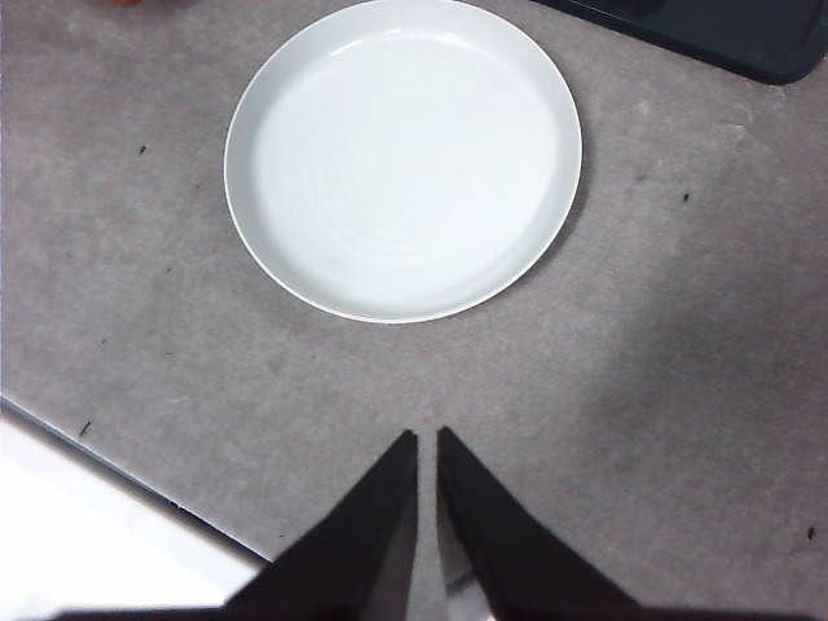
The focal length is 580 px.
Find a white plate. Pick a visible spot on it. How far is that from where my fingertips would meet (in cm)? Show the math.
Where the fingertips would meet: at (429, 449), depth ≈ 12.3 cm
White plate: at (404, 149), depth ≈ 32.1 cm
Forward = object depth - fingertip depth = 32.1 - 12.3 = 19.8 cm
Right of the fingertips ≈ -1.2 cm
Down from the fingertips ≈ -11.8 cm
Straight-line distance = √(forward² + right² + down²) = √(19.8² + (-1.2)² + (-11.8)²) = 23.1 cm
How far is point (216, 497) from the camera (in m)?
0.286
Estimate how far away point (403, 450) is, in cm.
11.0
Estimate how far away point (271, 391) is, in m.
0.297
